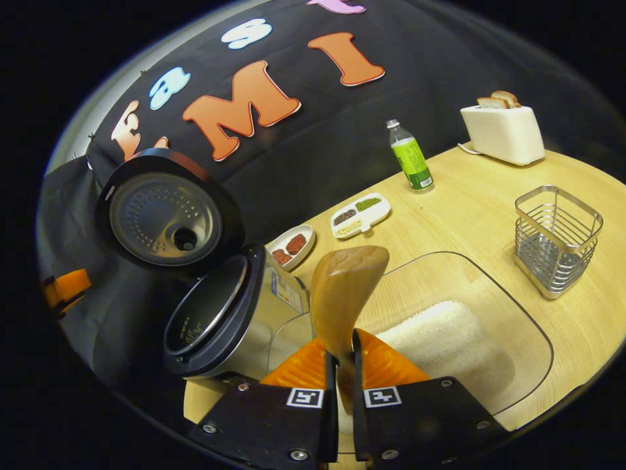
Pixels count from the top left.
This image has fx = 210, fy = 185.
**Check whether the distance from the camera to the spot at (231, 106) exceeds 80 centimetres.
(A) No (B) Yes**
(A) No

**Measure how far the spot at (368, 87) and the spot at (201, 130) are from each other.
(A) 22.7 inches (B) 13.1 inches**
(A) 22.7 inches

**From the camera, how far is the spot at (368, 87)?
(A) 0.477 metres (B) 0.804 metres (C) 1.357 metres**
(A) 0.477 metres

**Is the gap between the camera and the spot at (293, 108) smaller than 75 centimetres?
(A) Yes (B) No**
(A) Yes

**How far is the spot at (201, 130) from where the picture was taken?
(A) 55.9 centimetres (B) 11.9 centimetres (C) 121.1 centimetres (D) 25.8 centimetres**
(A) 55.9 centimetres

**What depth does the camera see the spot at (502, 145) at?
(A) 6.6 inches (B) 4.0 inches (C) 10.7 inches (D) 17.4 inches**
(C) 10.7 inches

